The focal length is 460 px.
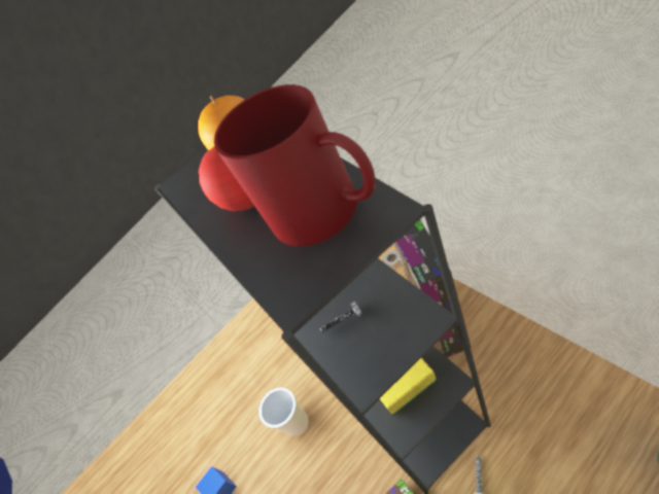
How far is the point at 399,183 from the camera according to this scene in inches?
86.96

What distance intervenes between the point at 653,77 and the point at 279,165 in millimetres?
2369

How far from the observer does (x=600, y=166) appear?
187.4cm

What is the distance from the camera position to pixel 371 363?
54.8 cm

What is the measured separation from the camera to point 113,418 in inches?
76.86

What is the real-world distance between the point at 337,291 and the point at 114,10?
2.535 meters

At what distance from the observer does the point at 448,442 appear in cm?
84.0

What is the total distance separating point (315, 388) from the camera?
3.286 ft

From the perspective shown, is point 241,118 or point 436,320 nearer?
point 241,118

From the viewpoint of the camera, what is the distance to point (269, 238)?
444 mm

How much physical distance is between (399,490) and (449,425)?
0.497 feet

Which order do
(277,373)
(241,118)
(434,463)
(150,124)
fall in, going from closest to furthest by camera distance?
(241,118), (434,463), (277,373), (150,124)

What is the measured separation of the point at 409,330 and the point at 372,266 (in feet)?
0.375

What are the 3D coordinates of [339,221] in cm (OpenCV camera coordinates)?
(0.9, -2.2, 41.1)

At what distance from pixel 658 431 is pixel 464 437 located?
304 millimetres

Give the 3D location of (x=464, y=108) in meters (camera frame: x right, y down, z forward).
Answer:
(0.695, -0.711, 2.372)

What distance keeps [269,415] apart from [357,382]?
453 mm

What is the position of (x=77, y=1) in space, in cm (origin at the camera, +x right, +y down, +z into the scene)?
(-119.1, -116.2, 218.7)

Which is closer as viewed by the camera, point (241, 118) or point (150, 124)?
point (241, 118)

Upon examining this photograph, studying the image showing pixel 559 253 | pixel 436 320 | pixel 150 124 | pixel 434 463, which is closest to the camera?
pixel 436 320

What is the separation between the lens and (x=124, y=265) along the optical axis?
2564 mm

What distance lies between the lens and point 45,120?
2.241m
